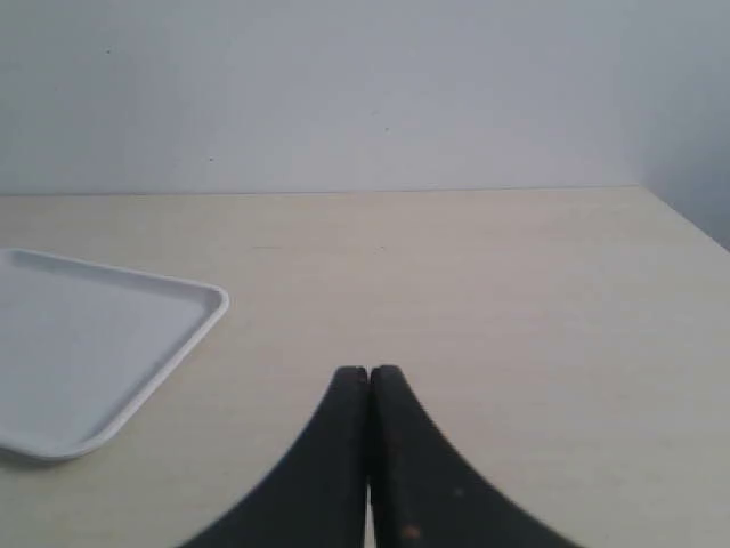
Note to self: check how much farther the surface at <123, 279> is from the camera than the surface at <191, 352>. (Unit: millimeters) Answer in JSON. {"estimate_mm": 83}
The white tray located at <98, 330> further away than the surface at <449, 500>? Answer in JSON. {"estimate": true}
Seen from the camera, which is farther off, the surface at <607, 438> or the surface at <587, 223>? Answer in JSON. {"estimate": "surface at <587, 223>"}
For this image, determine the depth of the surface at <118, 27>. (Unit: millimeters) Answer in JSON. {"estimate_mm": 606}
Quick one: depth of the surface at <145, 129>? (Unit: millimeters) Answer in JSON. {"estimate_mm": 663}
